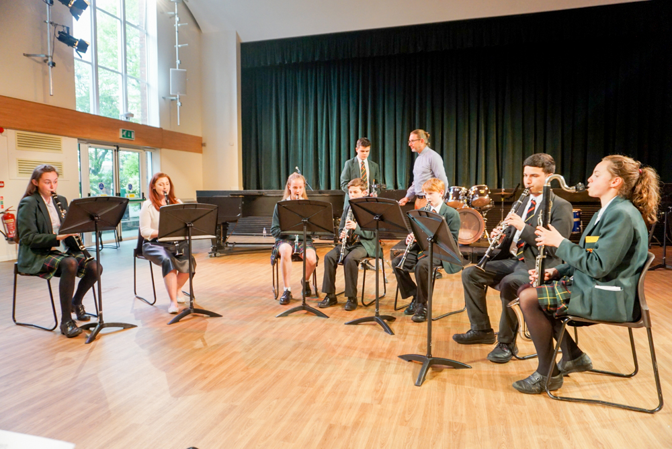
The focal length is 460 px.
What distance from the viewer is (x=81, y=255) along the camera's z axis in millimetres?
3564

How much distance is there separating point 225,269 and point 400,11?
612cm

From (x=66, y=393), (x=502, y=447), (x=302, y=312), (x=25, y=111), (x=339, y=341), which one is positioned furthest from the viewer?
(x=25, y=111)

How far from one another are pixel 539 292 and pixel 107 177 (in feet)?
27.6

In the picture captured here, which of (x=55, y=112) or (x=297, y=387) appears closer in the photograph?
(x=297, y=387)

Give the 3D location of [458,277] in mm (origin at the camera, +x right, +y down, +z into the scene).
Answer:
(1454, 625, 5480)

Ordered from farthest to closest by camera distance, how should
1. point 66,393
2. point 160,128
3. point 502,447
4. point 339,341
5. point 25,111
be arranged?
1. point 160,128
2. point 25,111
3. point 339,341
4. point 66,393
5. point 502,447

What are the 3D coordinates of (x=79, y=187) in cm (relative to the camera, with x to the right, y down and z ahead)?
(-443, -65, 800)

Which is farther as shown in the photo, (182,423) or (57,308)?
(57,308)

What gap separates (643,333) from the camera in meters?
3.38

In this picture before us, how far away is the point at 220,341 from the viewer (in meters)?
3.26

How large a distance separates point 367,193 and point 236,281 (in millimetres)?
1823

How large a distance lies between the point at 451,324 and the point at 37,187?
3.30 m

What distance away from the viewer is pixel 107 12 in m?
8.49

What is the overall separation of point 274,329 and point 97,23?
7456 mm

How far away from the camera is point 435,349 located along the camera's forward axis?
3.09m

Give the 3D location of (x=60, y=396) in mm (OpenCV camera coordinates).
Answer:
(-1436, 897, 2406)

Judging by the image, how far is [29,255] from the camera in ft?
11.1

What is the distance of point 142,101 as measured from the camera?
31.0 ft

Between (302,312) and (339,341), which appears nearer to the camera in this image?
(339,341)

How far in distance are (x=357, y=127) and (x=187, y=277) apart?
7.22 meters

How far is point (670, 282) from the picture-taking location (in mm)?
5098

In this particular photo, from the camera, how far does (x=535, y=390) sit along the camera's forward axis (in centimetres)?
240
